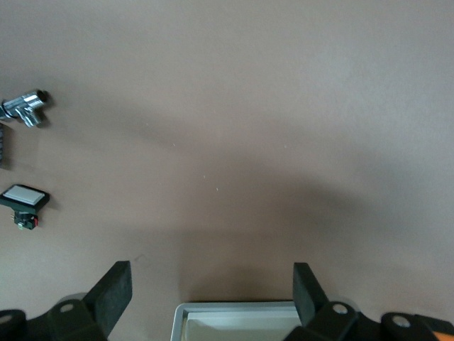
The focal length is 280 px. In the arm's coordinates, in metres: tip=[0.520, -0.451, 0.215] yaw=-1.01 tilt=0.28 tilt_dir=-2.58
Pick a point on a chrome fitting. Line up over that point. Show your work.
Chrome fitting: at (25, 108)
Spot straight below the gripper: (220, 160)
Gap right in the picture ≈ -0.232 m
Gap up in the picture ≈ 0.077 m
Picture right, in the arm's axes = (cos(yaw), sin(yaw)) = (cos(-1.01), sin(-1.01)) = (0.532, -0.847)
Picture up, in the arm's axes = (-sin(yaw), cos(yaw)) = (0.847, 0.532)
Move = gap right · picture right + gap up · picture up = -0.232 · (0.532, -0.847) + 0.077 · (0.847, 0.532) = (-0.058, 0.237) m
Goal = tip + move = (0.520, -0.451) + (-0.058, 0.237) = (0.462, -0.214) m
Distance to move = √((-0.058)² + 0.237²) = 0.244 m
Lined up before moving (within 0.02 m)? 0.244 ≥ 0.02, so no
